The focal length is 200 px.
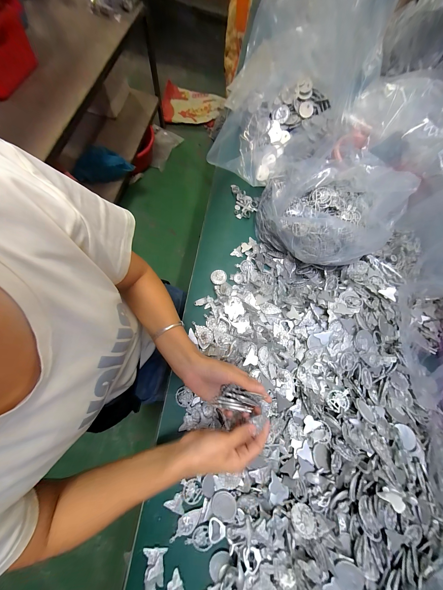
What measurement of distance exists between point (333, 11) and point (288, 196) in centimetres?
41.8

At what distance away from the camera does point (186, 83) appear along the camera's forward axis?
1733 mm

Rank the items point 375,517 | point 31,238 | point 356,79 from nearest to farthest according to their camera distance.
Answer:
1. point 31,238
2. point 375,517
3. point 356,79

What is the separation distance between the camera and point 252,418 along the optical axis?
297mm

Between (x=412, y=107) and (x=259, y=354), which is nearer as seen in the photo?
(x=259, y=354)

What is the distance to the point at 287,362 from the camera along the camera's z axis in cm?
37.1

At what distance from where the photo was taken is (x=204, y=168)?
4.684ft

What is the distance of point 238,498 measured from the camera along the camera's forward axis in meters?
0.33

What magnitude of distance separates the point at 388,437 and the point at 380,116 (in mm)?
721

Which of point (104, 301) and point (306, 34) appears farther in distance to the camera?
point (306, 34)

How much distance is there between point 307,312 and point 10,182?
42.5cm

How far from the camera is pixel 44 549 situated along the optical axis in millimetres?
244

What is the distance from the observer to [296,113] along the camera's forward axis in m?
0.51

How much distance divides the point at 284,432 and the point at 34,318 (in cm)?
40.7

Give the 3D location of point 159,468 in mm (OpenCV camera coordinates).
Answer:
(-81, 229, 260)

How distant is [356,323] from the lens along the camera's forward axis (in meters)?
0.38

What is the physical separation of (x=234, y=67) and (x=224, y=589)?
1952 mm

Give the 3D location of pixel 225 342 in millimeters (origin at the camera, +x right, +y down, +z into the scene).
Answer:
(8, 95, 393)

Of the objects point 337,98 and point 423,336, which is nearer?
point 423,336

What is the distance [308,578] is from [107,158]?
4.892 ft

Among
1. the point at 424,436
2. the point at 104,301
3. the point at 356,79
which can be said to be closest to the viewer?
the point at 104,301

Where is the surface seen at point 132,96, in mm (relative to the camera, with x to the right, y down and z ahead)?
(-536, -1202, 1194)

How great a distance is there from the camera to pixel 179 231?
1.27 metres
